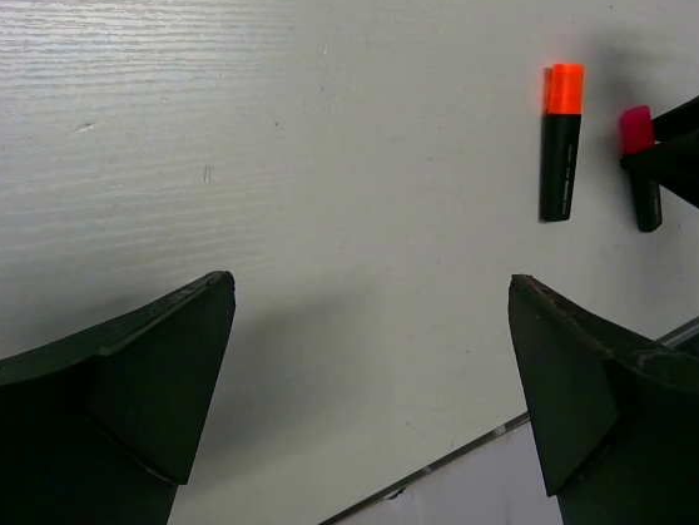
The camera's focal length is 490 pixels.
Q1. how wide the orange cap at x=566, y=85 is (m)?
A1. Probably around 0.023 metres.

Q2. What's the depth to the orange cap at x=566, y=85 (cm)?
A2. Maybe 32.0 centimetres.

